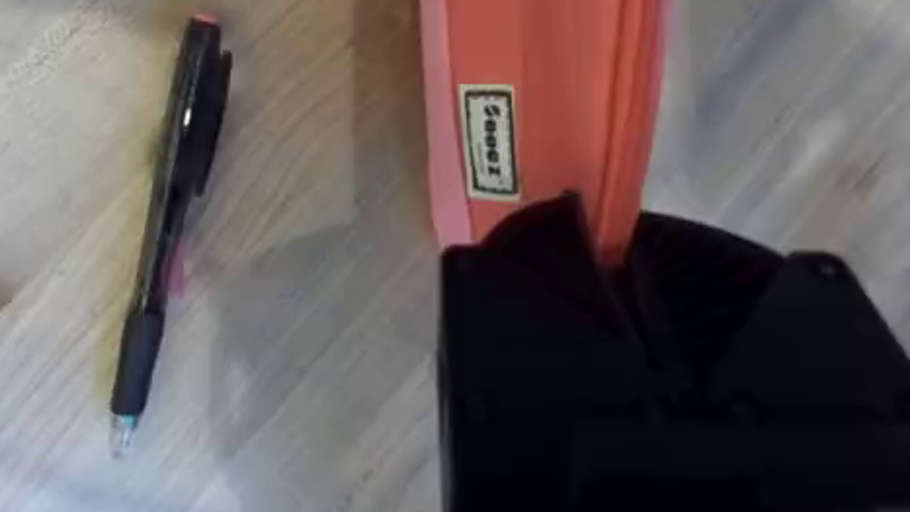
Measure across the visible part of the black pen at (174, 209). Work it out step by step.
Actual size ~ 14.0 cm
Opposite edges: (126, 444), (214, 21)
Size in pixels = sqrt((214 - 126)**2 + (444 - 21)**2) = 432 px
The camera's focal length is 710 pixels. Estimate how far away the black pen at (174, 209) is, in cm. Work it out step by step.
Depth = focal length * actual size / size in pixels = 710 * 14.0 / 432 = 23.0 cm
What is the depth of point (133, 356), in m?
0.225
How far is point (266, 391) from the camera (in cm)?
25.2
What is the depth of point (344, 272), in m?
0.256
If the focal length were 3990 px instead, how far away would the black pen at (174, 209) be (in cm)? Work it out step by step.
Depth = focal length * actual size / size in pixels = 3990 * 14.0 / 432 = 129.3 cm
